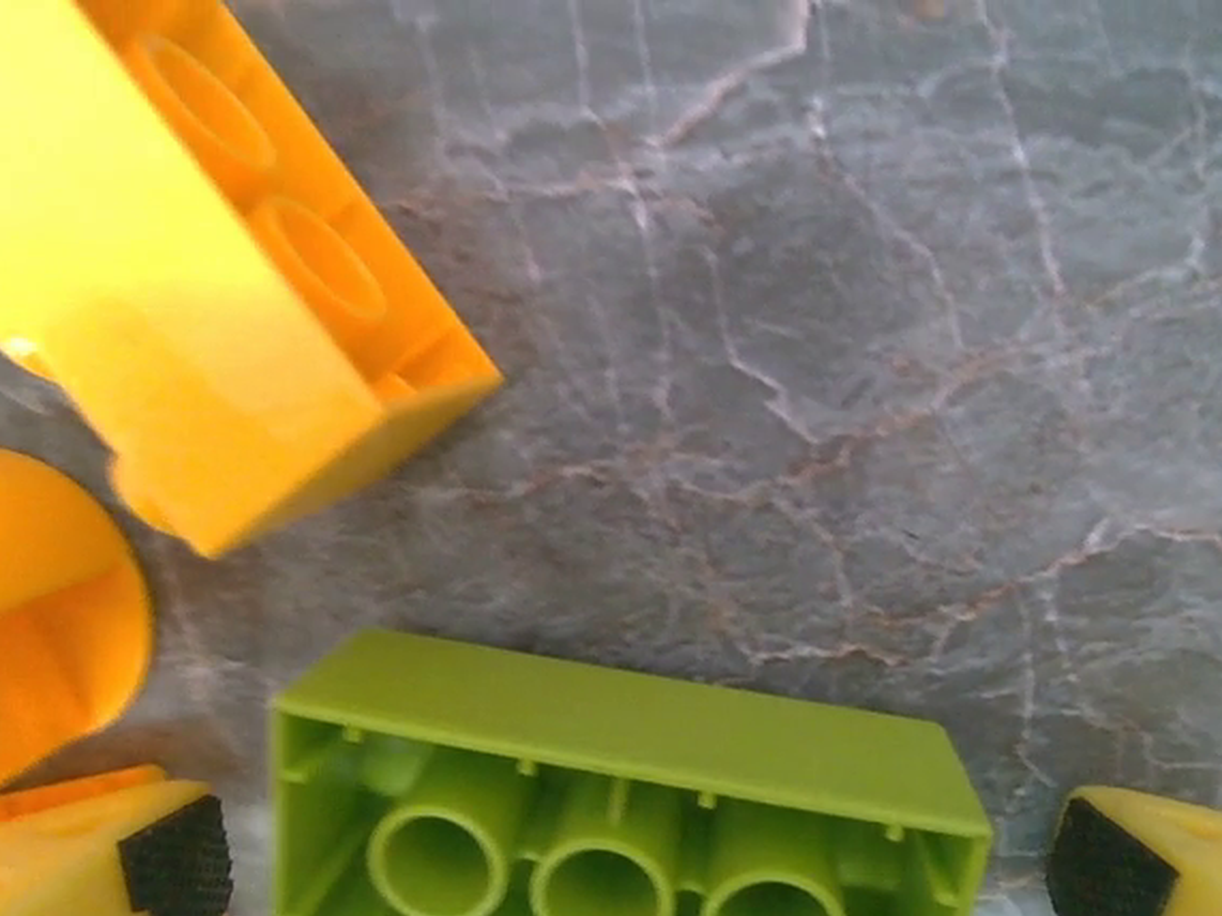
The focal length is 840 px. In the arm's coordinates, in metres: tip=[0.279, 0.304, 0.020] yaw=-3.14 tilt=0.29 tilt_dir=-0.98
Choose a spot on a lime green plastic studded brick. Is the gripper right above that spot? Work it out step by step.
Lime green plastic studded brick: pixel (608, 782)
Going straight down, the gripper lands at: (639, 821)
Offset right in the picture ≈ -0.002 m
Offset up in the picture ≈ 0.010 m
Picture right, in the arm's axes = (cos(yaw), sin(yaw)) = (cos(-3.14), sin(-3.14)) = (-1.000, -0.002)
Picture up, in the arm's axes = (-sin(yaw), cos(yaw)) = (0.002, -1.000)
Move = offset right × picture right + offset up × picture up = -0.002 × (-1.000, -0.002) + 0.010 × (0.002, -1.000) = (0.002, -0.010) m
New position = tip + move = (0.279, 0.304) + (0.002, -0.010) = (0.281, 0.294) m
Distance to move = √(0.002² + (-0.010)²) = 0.010 m
Lined up (within 0.02 m)? 0.010 < 0.02, so yes
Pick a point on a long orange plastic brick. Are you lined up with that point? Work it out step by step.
Long orange plastic brick: pixel (202, 279)
Going straight down, the gripper lands at: (639, 821)
Offset right in the picture ≈ -0.027 m
Offset up in the picture ≈ 0.057 m
Picture right, in the arm's axes = (cos(yaw), sin(yaw)) = (cos(-3.14), sin(-3.14)) = (-1.000, -0.002)
Picture up, in the arm's axes = (-sin(yaw), cos(yaw)) = (0.002, -1.000)
Move = offset right × picture right + offset up × picture up = -0.027 × (-1.000, -0.002) + 0.057 × (0.002, -1.000) = (0.027, -0.057) m
New position = tip + move = (0.279, 0.304) + (0.027, -0.057) = (0.306, 0.247) m
Distance to move = √(0.027² + (-0.057)²) = 0.063 m
Lined up (within 0.02 m)? 0.063 ≥ 0.02, so no
